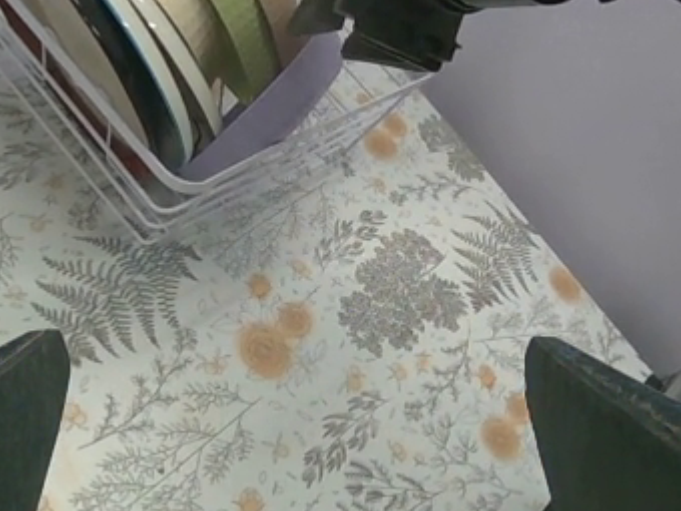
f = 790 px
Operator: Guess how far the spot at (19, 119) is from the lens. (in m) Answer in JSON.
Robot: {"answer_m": 0.59}
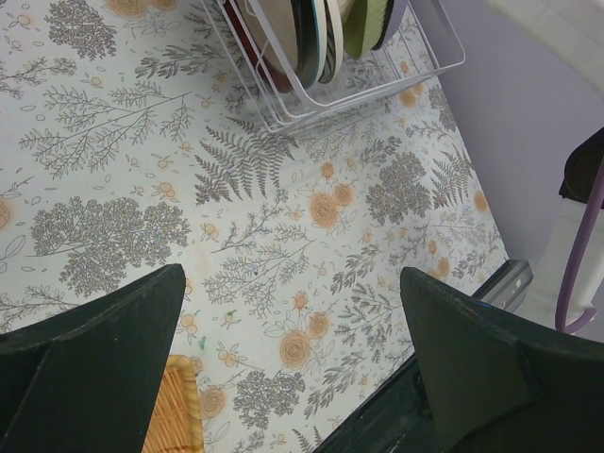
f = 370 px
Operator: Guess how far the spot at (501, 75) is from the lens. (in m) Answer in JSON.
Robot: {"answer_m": 0.63}
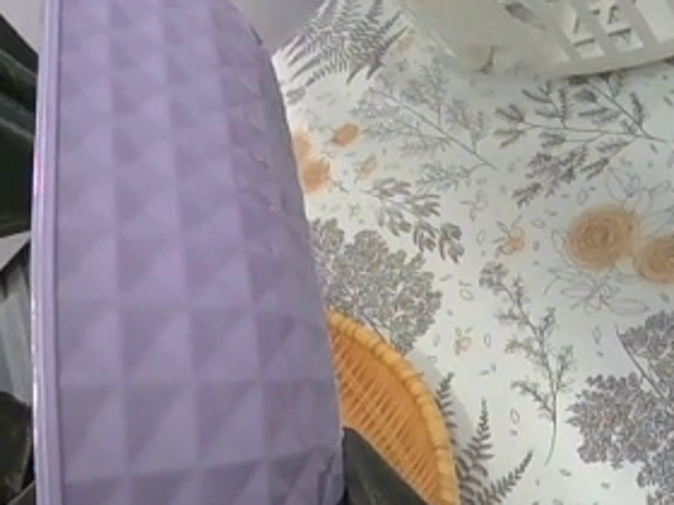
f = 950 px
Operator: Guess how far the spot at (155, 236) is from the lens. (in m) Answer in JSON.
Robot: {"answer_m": 0.11}
